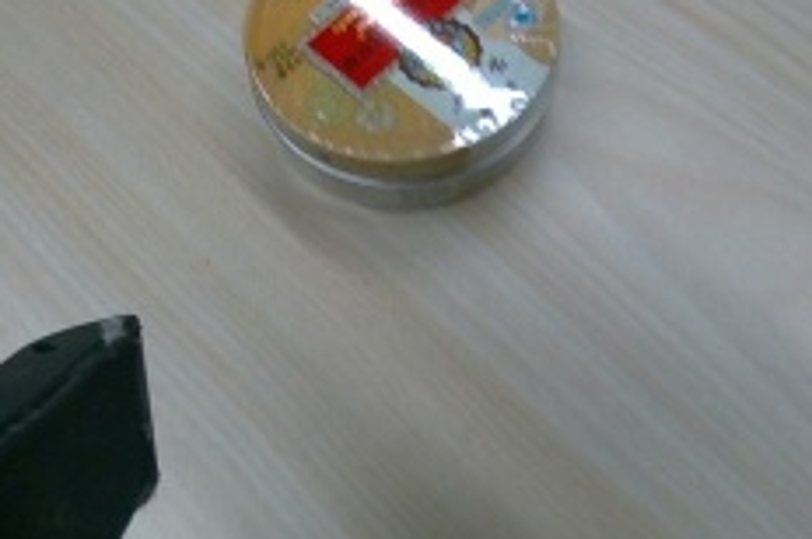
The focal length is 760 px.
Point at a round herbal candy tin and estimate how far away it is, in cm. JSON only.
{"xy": [404, 22], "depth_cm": 17.2}
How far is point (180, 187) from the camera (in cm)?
18.1
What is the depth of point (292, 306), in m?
0.171
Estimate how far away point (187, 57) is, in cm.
19.3
